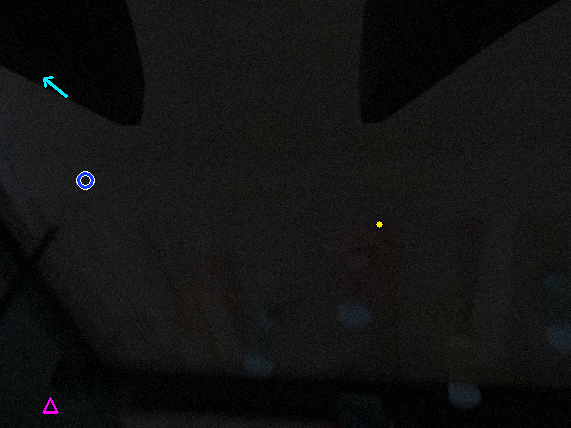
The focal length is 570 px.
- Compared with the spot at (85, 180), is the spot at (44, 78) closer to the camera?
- yes
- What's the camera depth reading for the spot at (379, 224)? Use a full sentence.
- From the lens, the spot at (379, 224) is about 460 mm away.
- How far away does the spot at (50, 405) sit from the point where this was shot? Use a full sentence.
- The z-distance from the camera to the spot at (50, 405) is 2763 mm.
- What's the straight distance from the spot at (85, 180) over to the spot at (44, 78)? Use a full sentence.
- The segment joining the spot at (85, 180) and the spot at (44, 78) has a length of 346 mm.
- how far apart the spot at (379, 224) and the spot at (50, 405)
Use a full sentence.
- From the spot at (379, 224) to the spot at (50, 405) it is 2742 mm.
